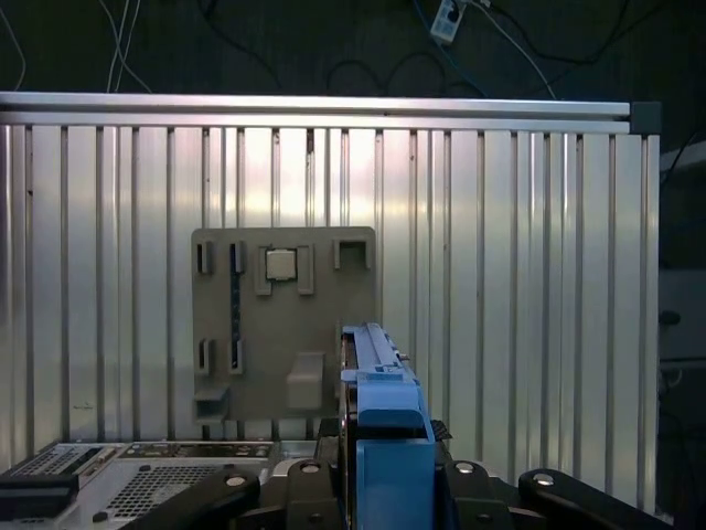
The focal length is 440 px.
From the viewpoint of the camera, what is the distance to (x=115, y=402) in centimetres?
49.7

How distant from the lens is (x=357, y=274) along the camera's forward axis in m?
0.50

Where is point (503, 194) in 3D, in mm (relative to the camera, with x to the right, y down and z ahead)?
(178, -90, 511)

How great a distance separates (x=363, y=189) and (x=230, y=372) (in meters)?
0.25

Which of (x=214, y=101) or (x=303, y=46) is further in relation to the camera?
(x=303, y=46)

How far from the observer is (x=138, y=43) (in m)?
1.33

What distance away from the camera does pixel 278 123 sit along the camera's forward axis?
1.636ft

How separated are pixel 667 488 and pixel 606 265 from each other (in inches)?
51.78

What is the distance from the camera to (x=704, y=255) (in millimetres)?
1333

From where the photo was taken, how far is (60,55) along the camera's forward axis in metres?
1.33

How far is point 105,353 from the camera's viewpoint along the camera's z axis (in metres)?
0.50

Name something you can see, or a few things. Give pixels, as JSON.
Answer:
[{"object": "disk", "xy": [373, 359]}]

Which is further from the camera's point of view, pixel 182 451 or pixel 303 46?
pixel 303 46

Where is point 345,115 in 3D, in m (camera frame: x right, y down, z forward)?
(-0.006, -0.181, 0.506)

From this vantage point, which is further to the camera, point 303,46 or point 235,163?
point 303,46

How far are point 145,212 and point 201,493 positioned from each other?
0.46m

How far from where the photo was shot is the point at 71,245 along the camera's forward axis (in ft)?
1.62

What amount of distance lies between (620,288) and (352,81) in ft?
3.50
